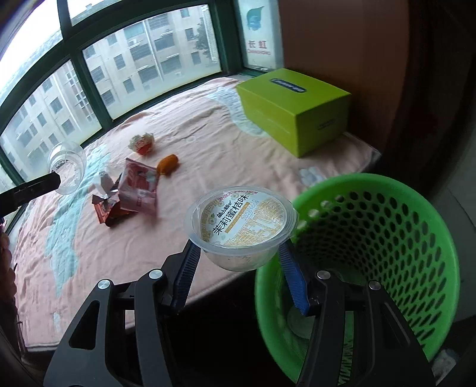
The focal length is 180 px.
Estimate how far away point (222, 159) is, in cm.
33.4
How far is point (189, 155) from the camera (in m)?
0.362
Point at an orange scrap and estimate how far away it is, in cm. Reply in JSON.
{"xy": [168, 163], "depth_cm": 33.0}
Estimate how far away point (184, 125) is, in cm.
44.9
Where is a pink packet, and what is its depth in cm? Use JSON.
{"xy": [138, 190], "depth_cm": 28.1}
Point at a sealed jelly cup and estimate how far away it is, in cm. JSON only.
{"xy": [241, 226], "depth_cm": 11.3}
